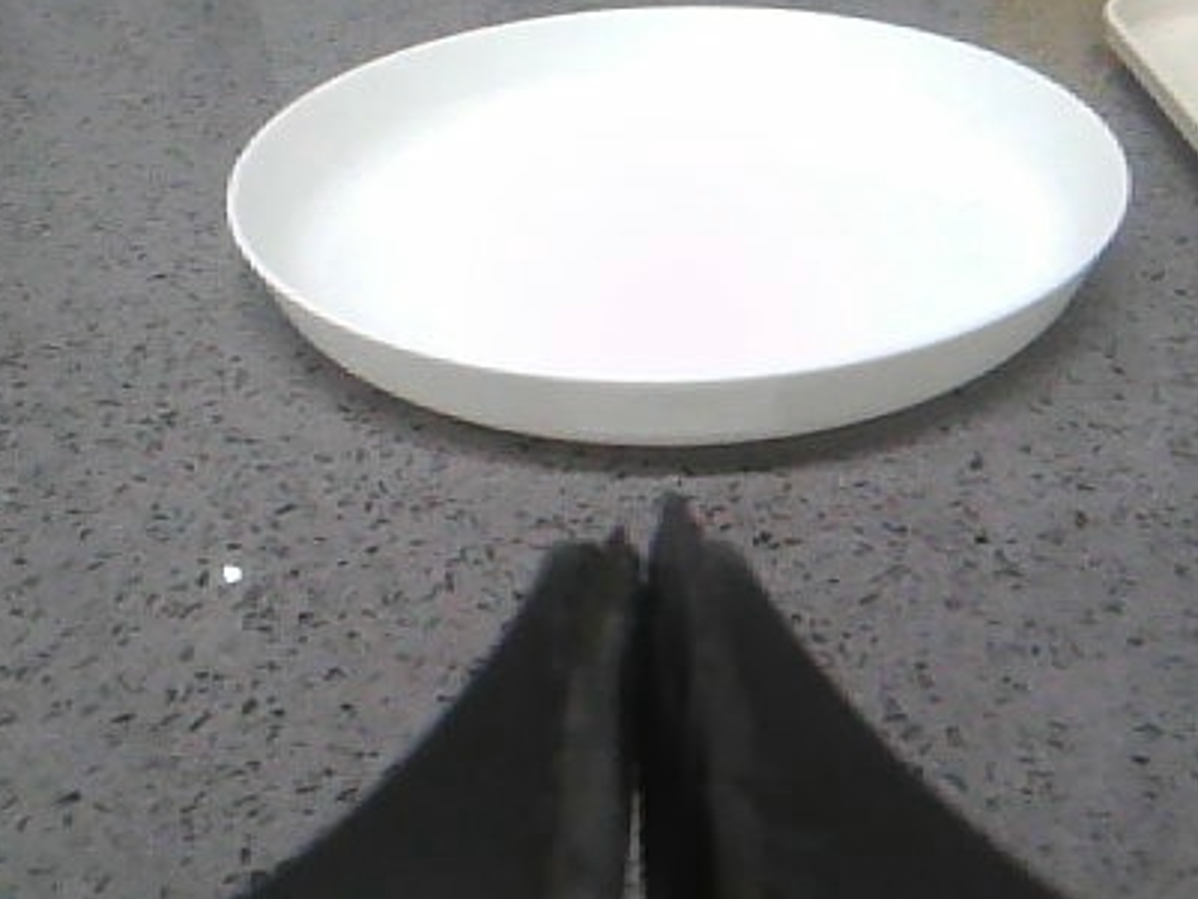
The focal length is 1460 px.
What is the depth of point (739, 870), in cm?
7.4
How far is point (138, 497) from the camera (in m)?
0.24
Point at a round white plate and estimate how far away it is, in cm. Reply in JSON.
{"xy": [676, 207], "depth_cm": 33.4}
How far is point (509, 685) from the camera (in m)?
0.09
